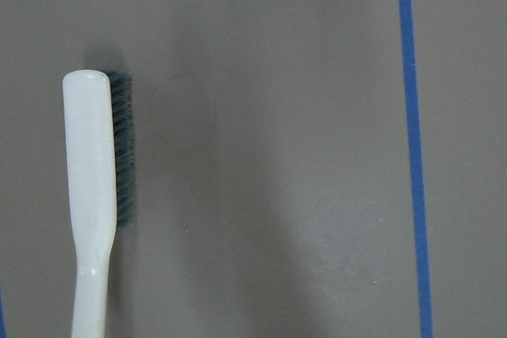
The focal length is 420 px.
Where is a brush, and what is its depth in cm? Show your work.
Location: (96, 96)
Endpoints: (70, 207), (130, 205)
Size in pixels = sqrt((130 - 70)**2 + (207 - 205)**2) = 60 px
Physical size ~ 4.7 cm
Depth = focal length * physical size / size in pixels = 420 * 4.7 / 60 = 32.9 cm
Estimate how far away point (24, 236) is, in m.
0.369
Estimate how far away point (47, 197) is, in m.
0.363
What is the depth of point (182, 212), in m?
0.351
